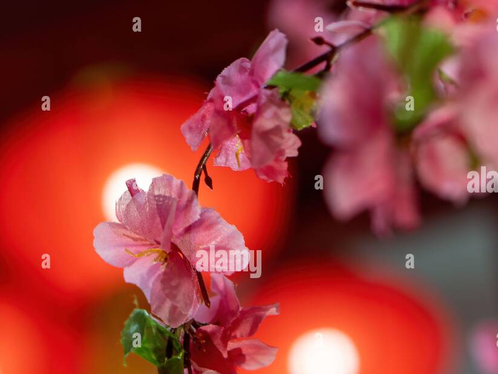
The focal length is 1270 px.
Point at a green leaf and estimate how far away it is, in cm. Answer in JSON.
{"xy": [415, 63], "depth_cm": 36.9}
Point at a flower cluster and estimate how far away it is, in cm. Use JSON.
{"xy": [184, 331], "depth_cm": 44.4}
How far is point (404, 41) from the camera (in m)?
0.373
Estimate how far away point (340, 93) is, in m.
0.367
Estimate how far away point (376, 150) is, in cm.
36.7
